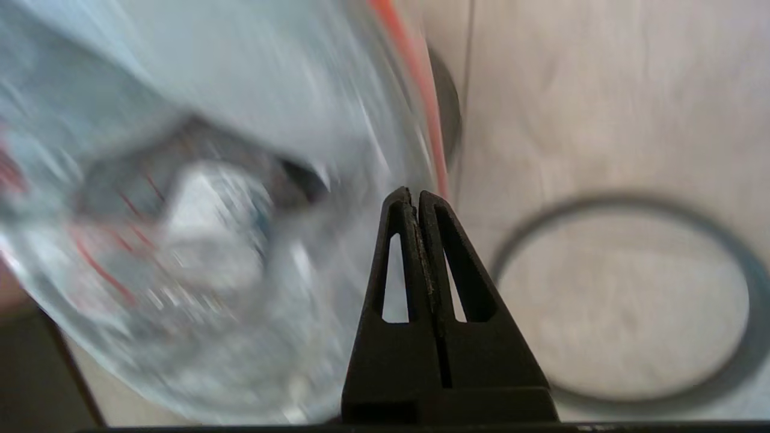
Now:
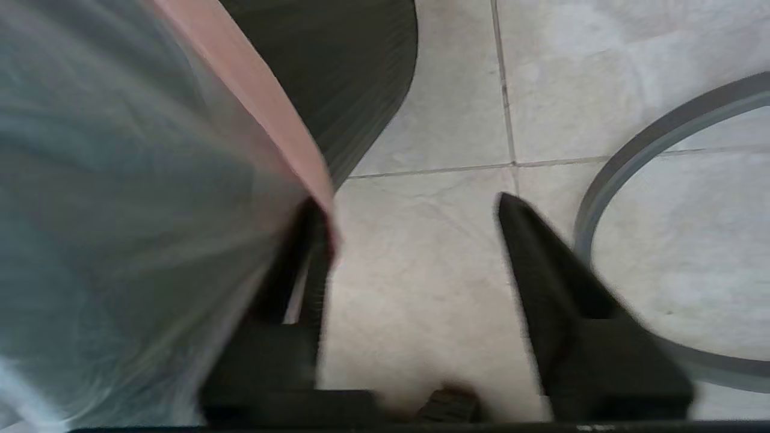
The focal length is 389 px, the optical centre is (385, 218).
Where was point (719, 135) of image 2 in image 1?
[582, 228]
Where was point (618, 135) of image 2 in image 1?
[525, 215]
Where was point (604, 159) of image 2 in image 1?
[514, 229]
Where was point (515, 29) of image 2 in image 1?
[474, 130]
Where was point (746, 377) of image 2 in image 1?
[581, 407]
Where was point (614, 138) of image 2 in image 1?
[522, 216]
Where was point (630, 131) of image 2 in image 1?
[532, 213]
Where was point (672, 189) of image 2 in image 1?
[552, 259]
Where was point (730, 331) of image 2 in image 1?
[576, 371]
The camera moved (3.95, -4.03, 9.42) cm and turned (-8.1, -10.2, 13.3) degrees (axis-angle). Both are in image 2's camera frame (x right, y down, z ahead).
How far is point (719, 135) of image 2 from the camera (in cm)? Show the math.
Match in image 1: (582, 228)
Lens distortion: small
With the camera's turn undone = (582, 228) rotated by (8.1, 10.2, -13.3) degrees = (672, 110)
Shift in x = 672 - 719 = -47 px
Pixels from centre = 672 - 385 = 287 px
Depth = (focal length * move right - pixels from centre * move ahead) / shift = (389 * 3.95 - 287 * 9.42) / (-47) = (1536.55 - 2703.54) / (-47) = -1166.99 / (-47) = 24.8 cm
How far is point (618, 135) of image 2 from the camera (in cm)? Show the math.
Match in image 1: (525, 215)
Lens distortion: small
With the camera's turn undone = (525, 215) rotated by (8.1, 10.2, -13.3) degrees = (601, 113)
Shift in y = 113 - 135 = -22 px
Pixels from centre = 113 - 218 = -105 px
Depth = (focal length * move down - pixels from centre * move ahead) / shift = (389 * (-4.03) - (-105) * 9.42) / (-22) = (-1567.67 - (-989.1)) / (-22) = -578.57 / (-22) = 26.3 cm
